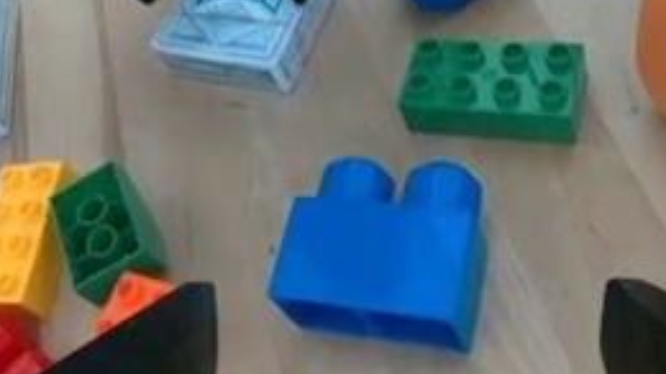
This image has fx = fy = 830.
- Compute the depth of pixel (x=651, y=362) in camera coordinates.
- It's roughly 9.1 centimetres from the lens.
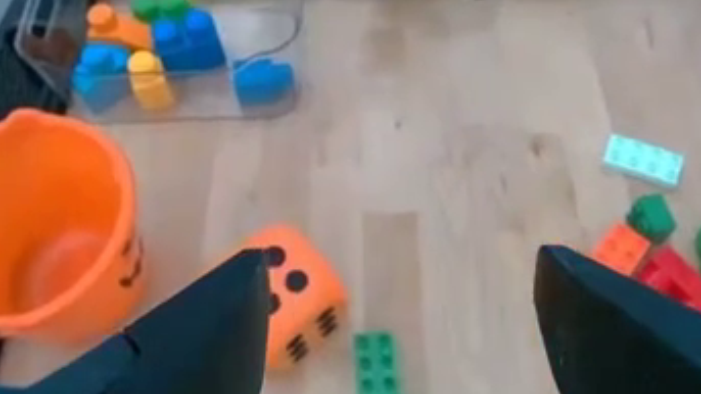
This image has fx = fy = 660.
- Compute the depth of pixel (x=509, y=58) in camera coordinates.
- It's roughly 66.6 centimetres from the lens.
